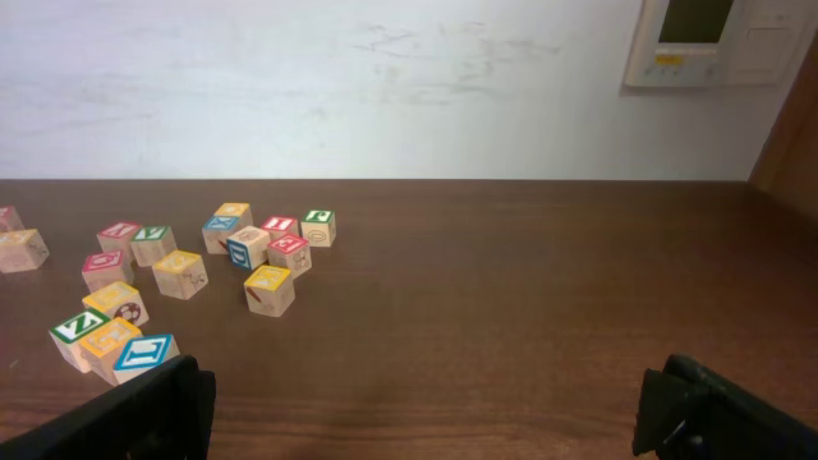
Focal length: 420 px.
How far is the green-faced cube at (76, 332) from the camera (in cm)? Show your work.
Physical size ~ 3.6 cm
Edge pixels: (66, 360), (85, 311)
Size in pixels = sqrt((85 - 66)**2 + (360 - 311)**2) = 53 px
Depth = focal length * physical size / size in pixels = 420 * 3.6 / 53 = 28.5 cm
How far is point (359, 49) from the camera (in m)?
0.537
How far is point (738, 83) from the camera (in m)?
0.568
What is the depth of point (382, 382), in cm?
30.0
